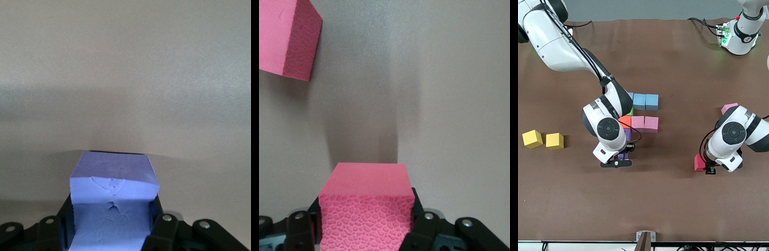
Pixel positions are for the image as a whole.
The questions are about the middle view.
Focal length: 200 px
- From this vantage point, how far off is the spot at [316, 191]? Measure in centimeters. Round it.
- 21 centimeters.
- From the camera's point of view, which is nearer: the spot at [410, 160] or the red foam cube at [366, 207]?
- The red foam cube at [366, 207].
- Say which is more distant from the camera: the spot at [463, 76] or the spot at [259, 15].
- The spot at [463, 76].
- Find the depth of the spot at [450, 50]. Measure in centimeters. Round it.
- 20 centimeters.
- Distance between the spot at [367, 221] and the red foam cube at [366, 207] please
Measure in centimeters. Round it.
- 1 centimeter.
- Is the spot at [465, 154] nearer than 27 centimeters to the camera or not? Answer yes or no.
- Yes.
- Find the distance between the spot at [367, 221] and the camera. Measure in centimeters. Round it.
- 12 centimeters.
